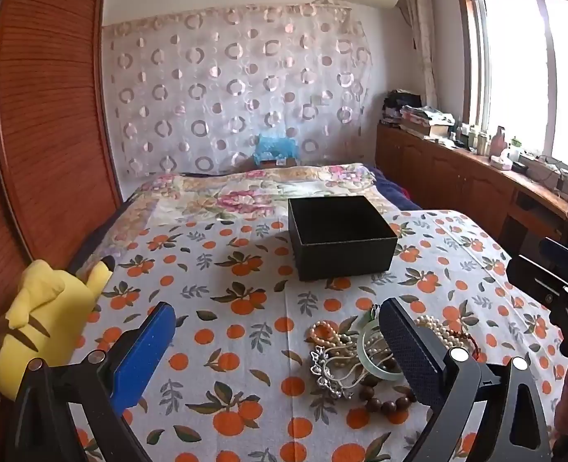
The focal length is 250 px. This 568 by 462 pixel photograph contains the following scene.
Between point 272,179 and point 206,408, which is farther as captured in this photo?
point 272,179

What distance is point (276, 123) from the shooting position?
6.767ft

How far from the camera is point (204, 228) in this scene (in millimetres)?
430

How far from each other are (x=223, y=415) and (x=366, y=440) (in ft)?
0.408

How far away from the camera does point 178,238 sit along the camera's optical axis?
40.4 centimetres

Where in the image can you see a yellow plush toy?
(40, 322)

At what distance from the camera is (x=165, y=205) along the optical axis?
1.144 metres

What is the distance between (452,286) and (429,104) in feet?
6.960

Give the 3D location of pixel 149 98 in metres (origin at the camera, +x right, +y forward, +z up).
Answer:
(-1.124, 1.697, 1.116)

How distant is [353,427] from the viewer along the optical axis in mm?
160

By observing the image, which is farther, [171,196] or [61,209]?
[171,196]

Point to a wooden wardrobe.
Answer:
(32, 115)

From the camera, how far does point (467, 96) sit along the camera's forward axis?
1.401 meters

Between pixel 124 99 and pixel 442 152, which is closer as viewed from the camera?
pixel 442 152

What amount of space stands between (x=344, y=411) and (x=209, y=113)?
2.158 metres

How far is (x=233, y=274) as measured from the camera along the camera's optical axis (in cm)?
33.0

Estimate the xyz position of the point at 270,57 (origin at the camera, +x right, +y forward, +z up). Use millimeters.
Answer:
(-103, 1730, 1433)

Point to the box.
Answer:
(340, 234)

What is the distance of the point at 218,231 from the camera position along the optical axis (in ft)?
1.380

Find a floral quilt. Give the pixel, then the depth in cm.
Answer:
(262,189), 134.8 cm

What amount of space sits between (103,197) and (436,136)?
2.173m
